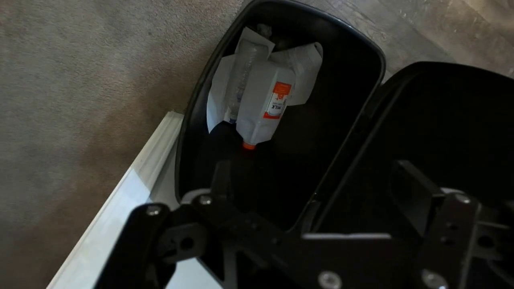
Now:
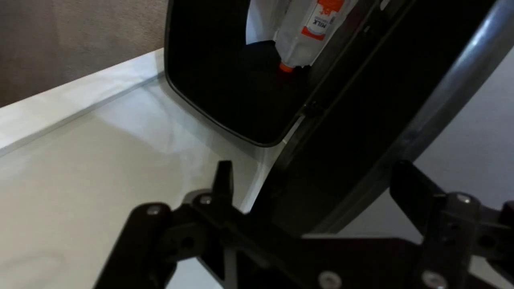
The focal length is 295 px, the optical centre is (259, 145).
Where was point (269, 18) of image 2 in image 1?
[220, 104]
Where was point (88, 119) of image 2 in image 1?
hidden
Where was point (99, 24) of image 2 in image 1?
[10, 133]
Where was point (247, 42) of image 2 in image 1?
[209, 130]
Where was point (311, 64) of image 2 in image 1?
[270, 139]
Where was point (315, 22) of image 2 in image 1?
[273, 107]
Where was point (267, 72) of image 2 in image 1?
[236, 155]
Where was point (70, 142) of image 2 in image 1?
out of view
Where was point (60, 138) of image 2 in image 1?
out of view
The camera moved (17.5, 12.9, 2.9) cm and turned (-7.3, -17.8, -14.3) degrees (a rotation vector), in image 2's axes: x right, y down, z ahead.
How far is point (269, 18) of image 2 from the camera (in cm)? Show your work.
Same point in image 1: (220, 104)
Lens distortion: small
Corrected for the turn = (220, 104) rotated by (7.3, 17.8, 14.3) degrees = (329, 67)
Shift in x = 329 − 269 = 60 px
Pixels from centre = 329 − 259 = 70 px
Depth = (focal length × move right − pixels from centre × move ahead) ÷ shift = (295 × 17.5 − 70 × 2.9) ÷ 60 = (5162.5 − 203) ÷ 60 = 4959.5 ÷ 60 = 82.7 cm
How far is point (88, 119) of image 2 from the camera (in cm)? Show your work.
Same point in image 1: hidden, so can't triangulate
Estimated depth ≈ 45.6 cm
